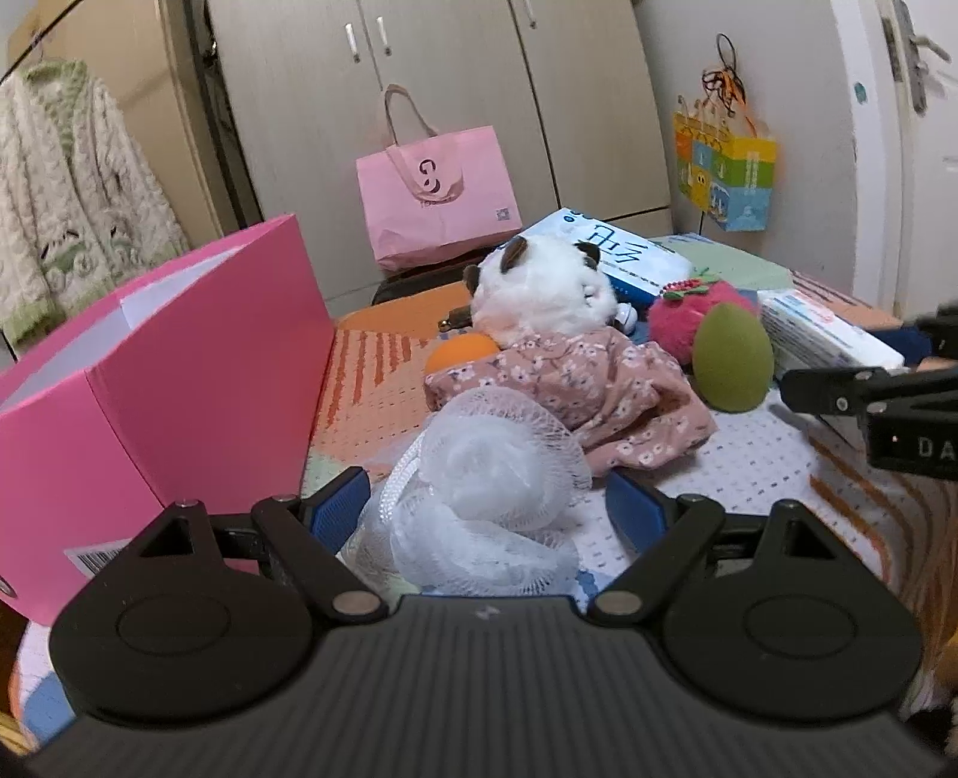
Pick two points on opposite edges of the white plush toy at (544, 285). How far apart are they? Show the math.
True span ≈ 6.9 cm
Edges: (472, 299), (605, 275)
Apparent span = √((605 − 472)² + (299 − 275)²) = 135 px
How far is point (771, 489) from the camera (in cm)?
13.7
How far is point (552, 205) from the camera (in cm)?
106.7
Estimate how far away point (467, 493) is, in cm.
12.2
